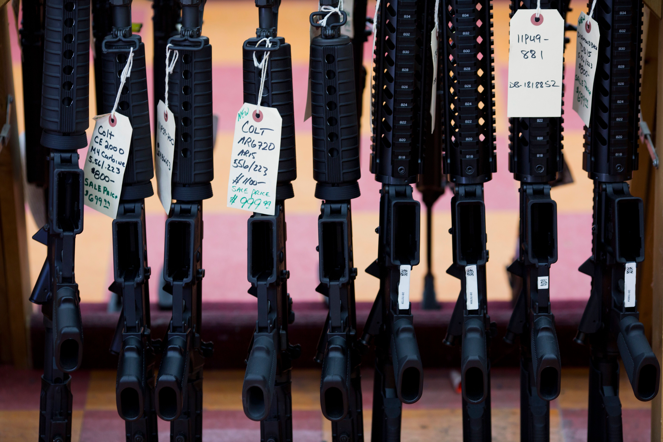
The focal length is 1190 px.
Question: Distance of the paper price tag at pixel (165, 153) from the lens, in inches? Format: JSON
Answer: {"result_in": 49.9}

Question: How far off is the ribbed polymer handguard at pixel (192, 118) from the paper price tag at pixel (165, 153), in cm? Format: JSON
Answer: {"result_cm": 5.0}

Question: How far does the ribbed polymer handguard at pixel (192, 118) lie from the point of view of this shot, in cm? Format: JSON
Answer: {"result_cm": 125.0}

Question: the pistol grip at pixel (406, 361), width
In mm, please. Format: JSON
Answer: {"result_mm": 28}

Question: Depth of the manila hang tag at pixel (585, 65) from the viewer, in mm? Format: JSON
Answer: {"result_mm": 1262}

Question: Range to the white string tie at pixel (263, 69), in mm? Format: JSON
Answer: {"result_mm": 1223}

